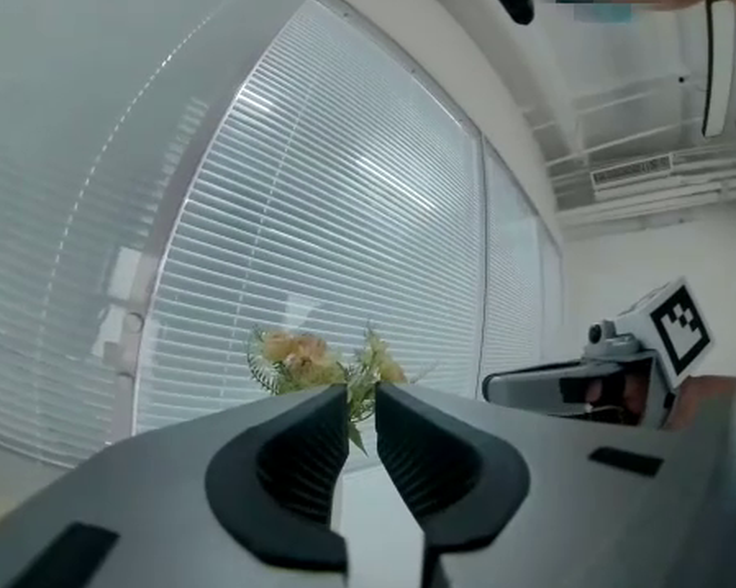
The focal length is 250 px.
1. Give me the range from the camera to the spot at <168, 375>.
0.355 meters
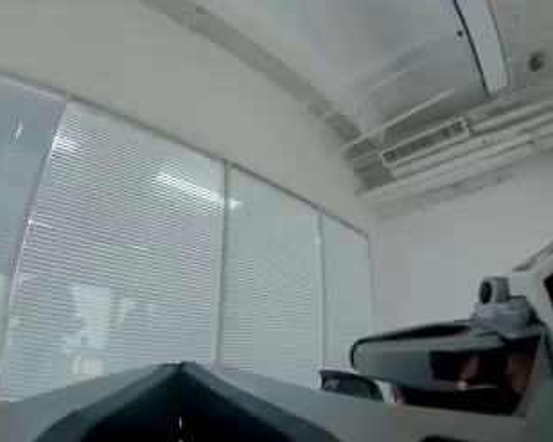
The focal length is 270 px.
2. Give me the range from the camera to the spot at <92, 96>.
1.198 meters
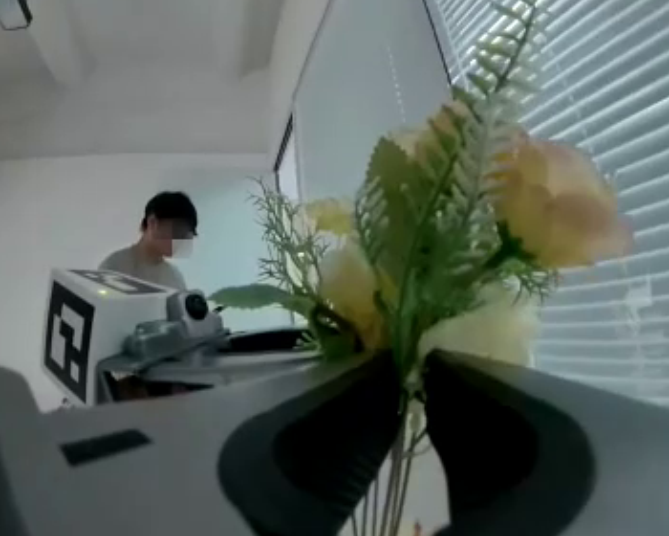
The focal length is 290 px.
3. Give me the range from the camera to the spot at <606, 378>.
0.232 meters
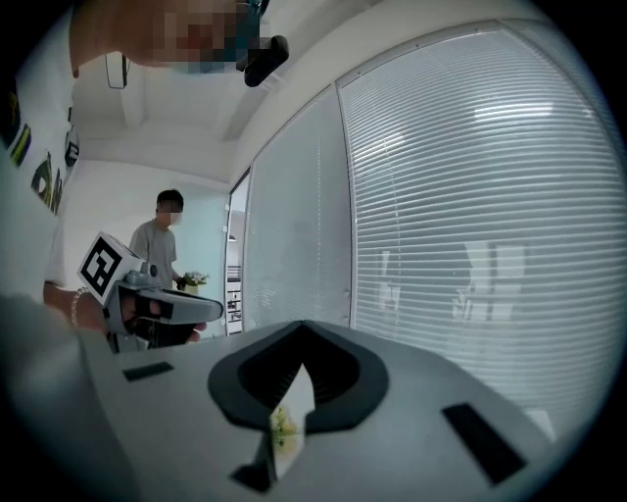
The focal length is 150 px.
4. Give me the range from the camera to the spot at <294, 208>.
0.841 meters
